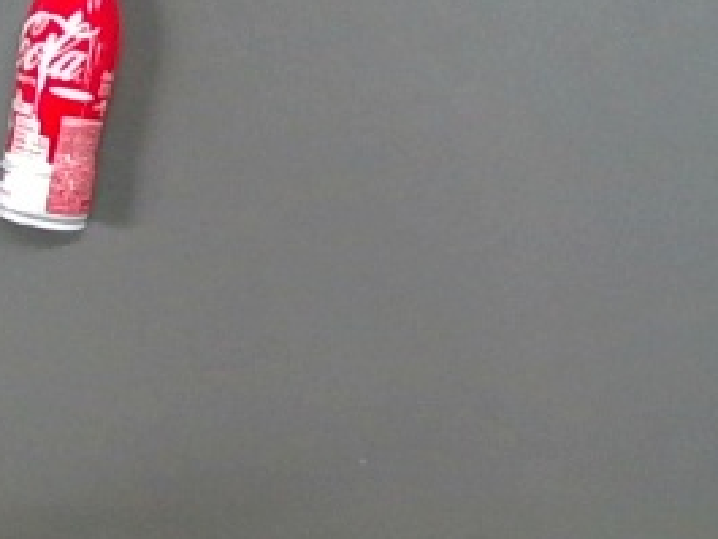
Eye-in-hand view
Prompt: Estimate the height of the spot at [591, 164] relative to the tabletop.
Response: 0.0 inches

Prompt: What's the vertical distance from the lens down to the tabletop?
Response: 24.5 inches

